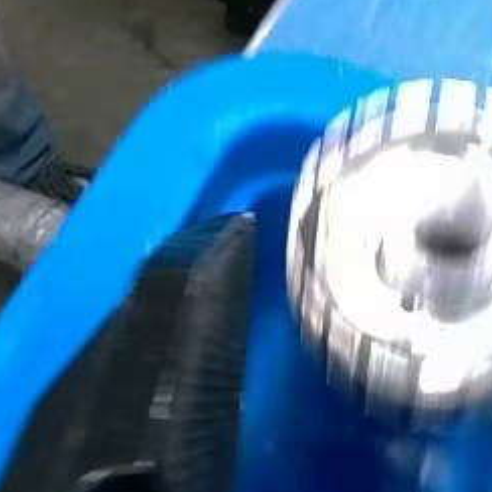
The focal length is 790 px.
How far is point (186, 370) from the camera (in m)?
0.069
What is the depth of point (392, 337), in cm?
9.3
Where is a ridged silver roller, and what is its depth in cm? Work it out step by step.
Pixel: (448, 253)
Edge pixels: (446, 81), (446, 410)
Apparent size = 410 - 81 = 329 px
True size ≈ 4.2 cm
Distance = focal length * true size / apparent size = 790 * 4.2 / 329 = 10.1 cm
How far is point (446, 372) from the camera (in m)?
0.091
